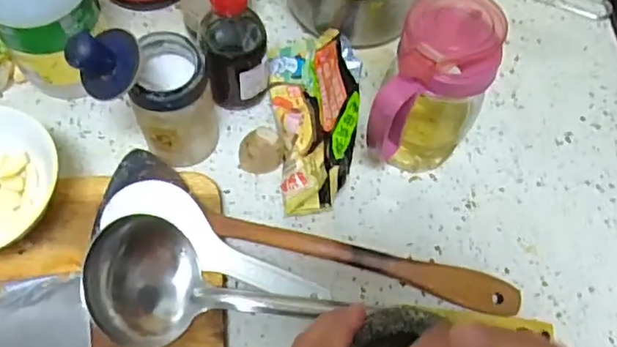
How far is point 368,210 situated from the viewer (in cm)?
50.2

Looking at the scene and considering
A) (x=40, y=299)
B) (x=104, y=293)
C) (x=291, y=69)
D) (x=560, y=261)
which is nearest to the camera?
(x=104, y=293)

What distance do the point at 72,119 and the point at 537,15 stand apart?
49.8 centimetres

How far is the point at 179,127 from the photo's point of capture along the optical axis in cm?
45.6

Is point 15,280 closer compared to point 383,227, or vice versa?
point 15,280

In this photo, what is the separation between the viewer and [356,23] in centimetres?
55.8

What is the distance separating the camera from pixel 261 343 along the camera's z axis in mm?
447

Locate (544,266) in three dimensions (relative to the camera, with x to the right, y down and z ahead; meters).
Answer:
(0.206, 0.081, 0.490)

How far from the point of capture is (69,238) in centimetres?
45.6

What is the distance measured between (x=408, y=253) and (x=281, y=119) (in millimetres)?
165

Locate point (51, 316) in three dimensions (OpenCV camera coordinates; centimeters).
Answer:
(-19.3, 10.8, 42.2)

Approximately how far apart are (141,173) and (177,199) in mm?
37

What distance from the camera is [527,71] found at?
0.585 m

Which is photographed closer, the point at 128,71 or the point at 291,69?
the point at 128,71

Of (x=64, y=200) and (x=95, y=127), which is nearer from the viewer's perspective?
(x=64, y=200)

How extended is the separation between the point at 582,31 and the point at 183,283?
0.498m

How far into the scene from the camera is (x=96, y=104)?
537 mm

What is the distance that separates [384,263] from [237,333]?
13.0cm

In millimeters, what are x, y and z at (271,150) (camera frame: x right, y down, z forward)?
(-33, -20, 492)

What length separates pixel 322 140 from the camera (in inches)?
19.90

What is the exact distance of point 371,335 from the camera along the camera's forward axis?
336 mm

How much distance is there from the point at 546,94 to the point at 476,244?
0.189 m

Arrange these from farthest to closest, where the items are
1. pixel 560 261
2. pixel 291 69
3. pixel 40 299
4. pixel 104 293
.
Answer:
pixel 291 69 > pixel 560 261 > pixel 40 299 > pixel 104 293
